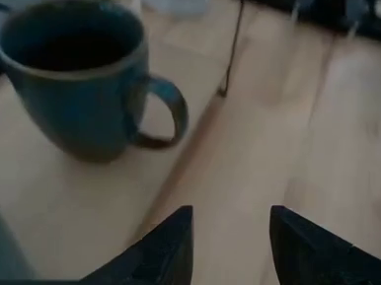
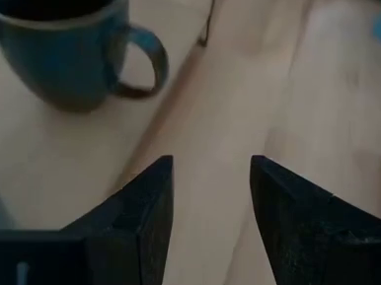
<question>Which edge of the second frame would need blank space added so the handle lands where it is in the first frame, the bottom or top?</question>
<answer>top</answer>
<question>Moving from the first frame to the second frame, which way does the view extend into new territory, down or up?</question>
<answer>down</answer>
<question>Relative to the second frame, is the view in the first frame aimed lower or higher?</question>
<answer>higher</answer>
